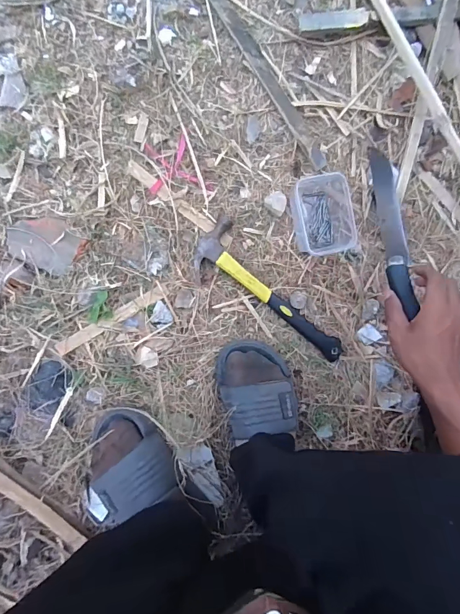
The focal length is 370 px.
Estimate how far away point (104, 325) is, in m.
0.511
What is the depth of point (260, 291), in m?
0.522
